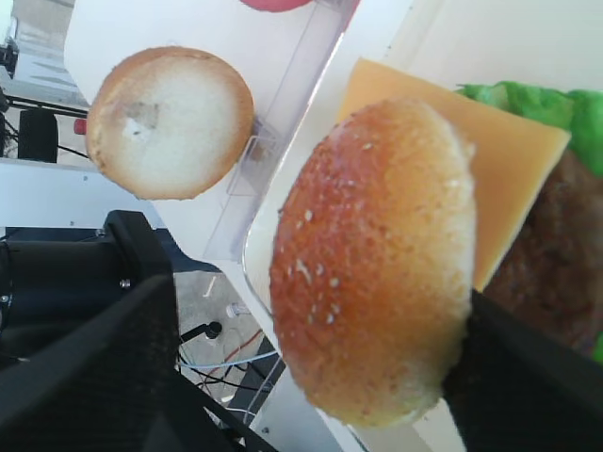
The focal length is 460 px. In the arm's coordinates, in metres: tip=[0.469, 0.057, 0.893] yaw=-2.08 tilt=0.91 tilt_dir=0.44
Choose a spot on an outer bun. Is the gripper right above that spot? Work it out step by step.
Outer bun: at (171, 118)
Spot straight below the gripper: (485, 289)
Gap right in the picture ≈ -0.145 m
Gap up in the picture ≈ 0.091 m
Picture right, in the arm's axes = (cos(yaw), sin(yaw)) = (cos(-2.08), sin(-2.08)) = (-0.487, -0.873)
Picture up, in the arm's axes = (-sin(yaw), cos(yaw)) = (0.873, -0.487)
Move = gap right * picture right + gap up * picture up = -0.145 * (-0.487, -0.873) + 0.091 * (0.873, -0.487) = (0.150, 0.082) m
New position = tip + move = (0.469, 0.057) + (0.150, 0.082) = (0.619, 0.139) m
Distance to move = sqrt(0.150^2 + 0.082^2) = 0.171 m
Lined up (within 0.02 m)? 0.171 >= 0.02, so no
